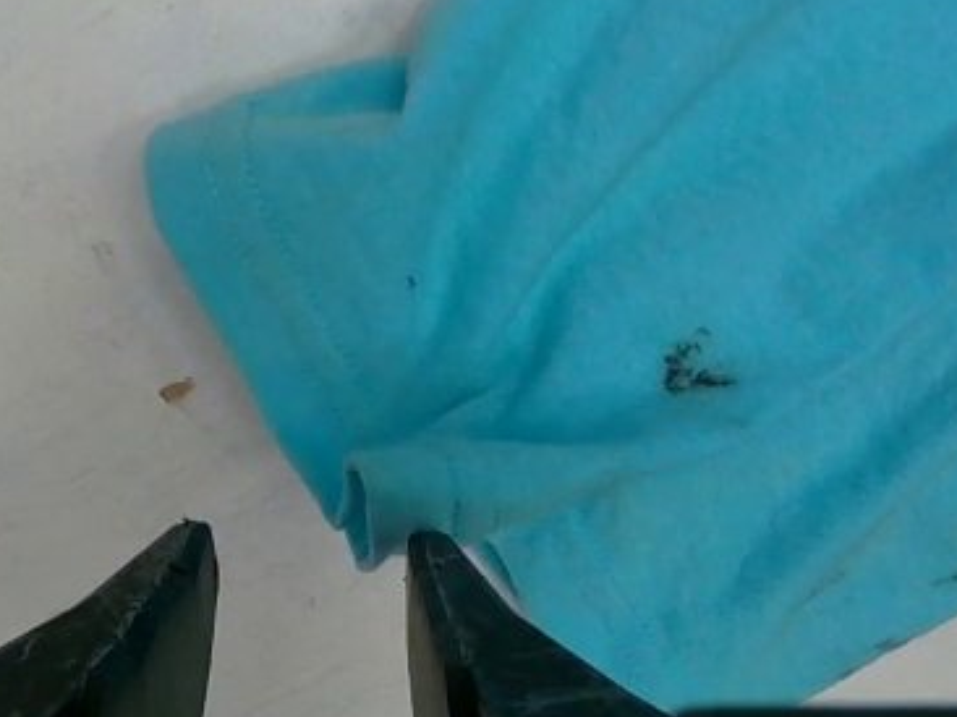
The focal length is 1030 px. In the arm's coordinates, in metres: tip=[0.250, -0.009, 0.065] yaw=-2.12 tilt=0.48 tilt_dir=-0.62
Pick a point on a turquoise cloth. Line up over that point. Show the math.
Turquoise cloth: pixel (738, 283)
Spot straight below the gripper: (308, 434)
Error right in the image ≈ 0.073 m
Error up in the image ≈ 0.030 m
Image right, in the arm's axes = (cos(yaw), sin(yaw)) = (cos(-2.12), sin(-2.12)) = (-0.522, -0.853)
Image up, in the arm's axes = (-sin(yaw), cos(yaw)) = (0.853, -0.522)
Move = error right * image right + error up * image up = 0.073 * (-0.522, -0.853) + 0.030 * (0.853, -0.522) = (-0.013, -0.078) m
Target = tip + move = (0.250, -0.009) + (-0.013, -0.078) = (0.237, -0.087) m
Length of the move = sqrt((-0.013)^2 + (-0.078)^2) = 0.079 m
Lined up already (within 0.02 m)? 0.079 >= 0.02, so no
